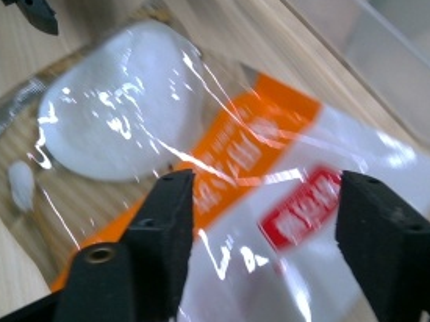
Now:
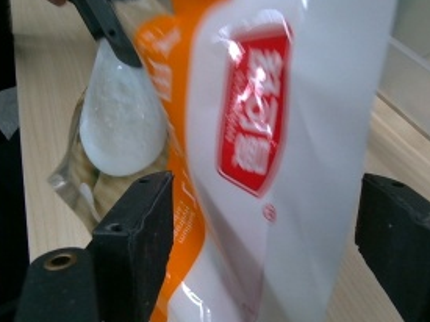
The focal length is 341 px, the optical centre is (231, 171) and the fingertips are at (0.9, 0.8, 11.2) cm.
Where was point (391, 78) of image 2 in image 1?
[369, 56]
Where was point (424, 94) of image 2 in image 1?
[404, 78]
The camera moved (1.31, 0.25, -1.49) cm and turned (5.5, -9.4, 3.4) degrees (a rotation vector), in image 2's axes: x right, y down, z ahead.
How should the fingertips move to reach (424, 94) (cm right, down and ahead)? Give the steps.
Same point in image 1: (404, 78)
Lens distortion: small
Without the rotation = (404, 78) rotated by (-5.5, 9.4, -3.4) degrees = (470, 92)
Shift in x = 470 − 424 = 46 px
Pixels from centre = 470 − 231 = 239 px
Depth = (focal length × move right − pixels from centre × move ahead) ÷ shift = (341 × 1.31 − 239 × (-1.49)) ÷ 46 = (446.71 − (-356.11)) ÷ 46 = 802.82 ÷ 46 = 17.5 cm
Right of the camera = (x − centre x) × depth ÷ focal length = (424 − 231) × 17.5 ÷ 341 = 9.9 cm
Down from the camera = (y − centre y) × depth ÷ focal length = (94 − 171) × 17.5 ÷ 341 = -4.0 cm
From the fingertips = (right, down, depth) − fingertips = (9.9, -4.0, 17.5) − (0.9, 0.8, 11.2) = (9.0, -4.8, 6.3) cm
Between the fingers? no
